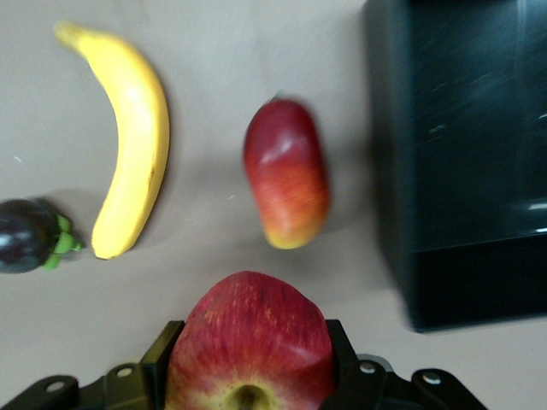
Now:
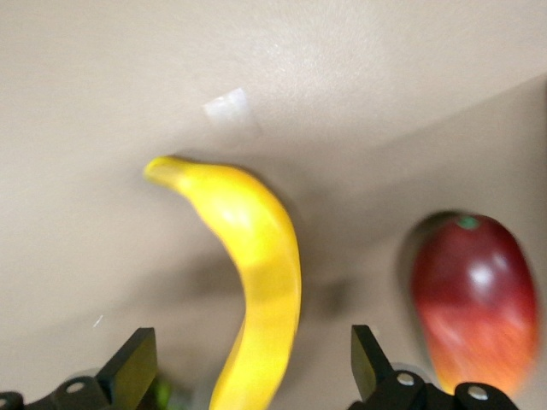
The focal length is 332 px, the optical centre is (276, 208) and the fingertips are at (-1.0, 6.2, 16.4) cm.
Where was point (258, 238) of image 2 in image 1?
[129, 93]
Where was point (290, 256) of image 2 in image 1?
[154, 113]
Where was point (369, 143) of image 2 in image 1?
[228, 38]
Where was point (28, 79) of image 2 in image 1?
out of view
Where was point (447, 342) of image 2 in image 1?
[264, 192]
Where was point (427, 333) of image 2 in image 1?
[254, 190]
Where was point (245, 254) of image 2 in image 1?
[121, 106]
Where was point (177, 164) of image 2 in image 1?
[76, 25]
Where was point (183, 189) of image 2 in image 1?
[79, 44]
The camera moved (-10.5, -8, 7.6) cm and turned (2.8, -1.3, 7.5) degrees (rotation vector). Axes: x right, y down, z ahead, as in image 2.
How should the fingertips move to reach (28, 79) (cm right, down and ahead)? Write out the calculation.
Match in image 1: out of view, so can't triangulate
Depth: about 17.7 cm
Right of the camera = (x - centre x) * depth / focal length = (28 - 276) * 17.7 / 332 = -13.2 cm
Down from the camera = (y - centre y) * depth / focal length = (79 - 208) * 17.7 / 332 = -6.9 cm
From the fingertips = (right, down, depth) - fingertips = (-13.2, -6.9, 17.7) - (-1.0, 6.2, 16.4) = (-12.2, -13.1, 1.3) cm
Between the fingers? no
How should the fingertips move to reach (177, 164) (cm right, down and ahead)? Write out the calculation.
Match in image 1: (76, 25)
Lens distortion: small
Corrected for the turn = (76, 25) rotated by (-2.8, 1.3, -7.5) degrees = (70, 74)
Disparity in x = 70 - 177 = -107 px
Pixels from centre = 70 - 276 = -206 px
Depth = (focal length * move right - pixels from centre * move ahead) / disparity = (332 * (-10.5) - (-206) * 7.6) / (-107) = (-3486 - (-1565.6)) / (-107) = -1920.4 / (-107) = 17.9 cm
Right of the camera = (x - centre x) * depth / focal length = (177 - 276) * 17.9 / 332 = -5.3 cm
Down from the camera = (y - centre y) * depth / focal length = (164 - 208) * 17.9 / 332 = -2.4 cm
From the fingertips = (right, down, depth) - fingertips = (-5.3, -2.4, 17.9) - (-1.0, 6.2, 16.4) = (-4.3, -8.6, 1.5) cm
Between the fingers? no
